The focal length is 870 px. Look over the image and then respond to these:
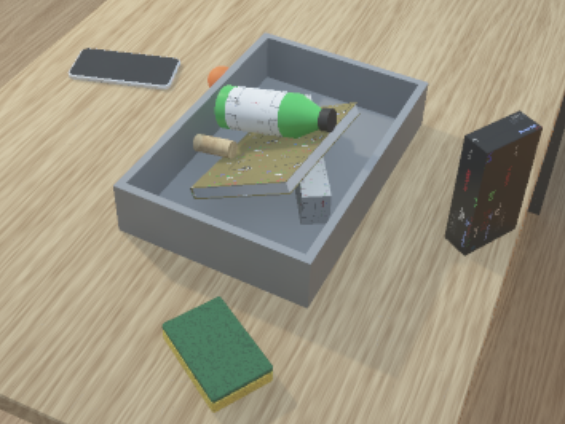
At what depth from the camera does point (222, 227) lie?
3.257 feet

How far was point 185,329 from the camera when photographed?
0.96 m

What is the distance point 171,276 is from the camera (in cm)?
103.9

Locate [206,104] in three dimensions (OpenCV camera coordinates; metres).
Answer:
(-0.102, -0.145, 1.161)

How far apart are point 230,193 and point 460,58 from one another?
52.1 cm

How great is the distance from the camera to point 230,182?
1.05 meters

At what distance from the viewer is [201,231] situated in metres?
1.01

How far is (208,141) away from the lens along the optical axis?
1.12 m

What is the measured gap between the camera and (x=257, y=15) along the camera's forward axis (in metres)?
1.45

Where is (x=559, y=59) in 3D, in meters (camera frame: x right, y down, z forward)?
(0.448, -0.245, 1.376)

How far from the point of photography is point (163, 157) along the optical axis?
1.10m

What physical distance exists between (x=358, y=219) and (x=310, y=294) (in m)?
0.14

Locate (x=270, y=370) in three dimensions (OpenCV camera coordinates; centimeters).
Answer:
(-1.2, 16.2, 92.4)

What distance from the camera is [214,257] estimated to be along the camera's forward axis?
1031 mm

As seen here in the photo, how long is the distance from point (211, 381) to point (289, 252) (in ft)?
0.53
